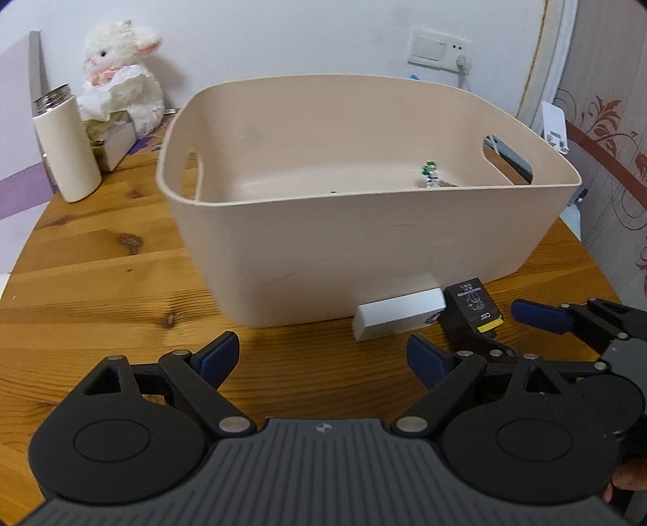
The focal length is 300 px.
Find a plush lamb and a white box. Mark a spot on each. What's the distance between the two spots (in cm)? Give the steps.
Plush lamb: pixel (121, 77), depth: about 32.8 cm
White box: pixel (398, 318), depth: about 18.6 cm
Difference across the image: about 49.6 cm
Depth difference = 32.8 - 18.6 = 14.2 cm
Distance = sqrt(difference across the image^2 + depth difference^2) = sqrt(49.6^2 + 14.2^2) = 51.6 cm
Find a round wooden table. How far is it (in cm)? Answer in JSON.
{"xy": [101, 275], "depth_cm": 22.7}
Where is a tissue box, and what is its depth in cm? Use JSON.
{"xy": [111, 137], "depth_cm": 32.9}
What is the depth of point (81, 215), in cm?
28.3
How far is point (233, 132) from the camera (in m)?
0.271
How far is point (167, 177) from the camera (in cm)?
13.1
